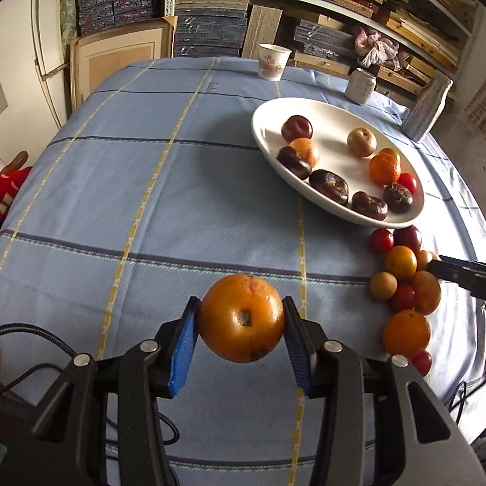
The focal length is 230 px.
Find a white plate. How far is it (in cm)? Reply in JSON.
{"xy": [331, 122], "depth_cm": 32.1}
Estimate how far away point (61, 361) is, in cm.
12.9
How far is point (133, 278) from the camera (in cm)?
17.6
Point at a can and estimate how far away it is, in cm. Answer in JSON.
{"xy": [362, 83], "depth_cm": 38.5}
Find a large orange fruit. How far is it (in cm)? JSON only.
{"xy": [240, 323], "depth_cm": 9.8}
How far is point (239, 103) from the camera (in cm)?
33.6
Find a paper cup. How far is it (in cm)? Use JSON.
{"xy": [273, 56], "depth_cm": 36.3}
